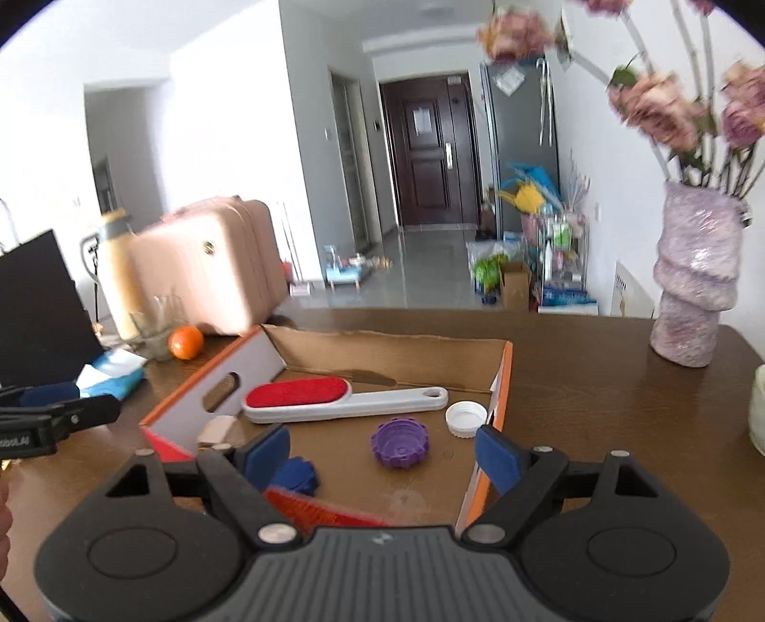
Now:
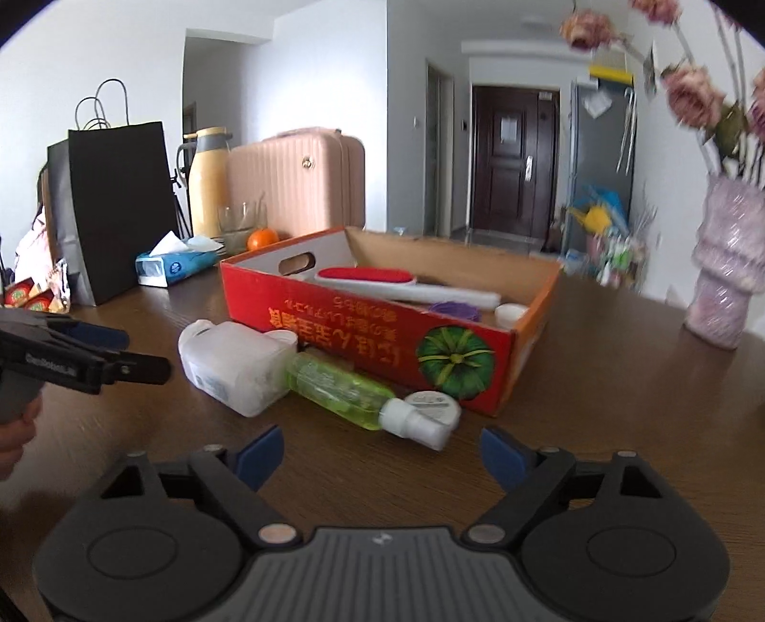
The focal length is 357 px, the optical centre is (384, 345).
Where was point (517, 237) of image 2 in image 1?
[450, 225]
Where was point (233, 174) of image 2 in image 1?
[140, 264]
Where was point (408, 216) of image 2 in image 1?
[335, 233]
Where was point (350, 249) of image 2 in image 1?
[276, 350]
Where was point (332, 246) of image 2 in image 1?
[255, 353]
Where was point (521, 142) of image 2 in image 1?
[437, 131]
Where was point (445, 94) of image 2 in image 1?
[352, 98]
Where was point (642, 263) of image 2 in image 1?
[583, 237]
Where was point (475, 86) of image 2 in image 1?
[381, 84]
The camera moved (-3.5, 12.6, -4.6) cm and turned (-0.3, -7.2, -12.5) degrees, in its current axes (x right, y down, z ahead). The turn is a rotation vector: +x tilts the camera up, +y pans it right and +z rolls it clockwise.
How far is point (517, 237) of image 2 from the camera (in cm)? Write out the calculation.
Same point in image 1: (450, 225)
Lens distortion: too large to triangulate
Estimated depth ≈ 450.2 cm
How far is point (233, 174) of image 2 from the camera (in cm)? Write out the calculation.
Same point in image 1: (140, 264)
Lens distortion: too large to triangulate
Estimated depth ≈ 68.8 cm
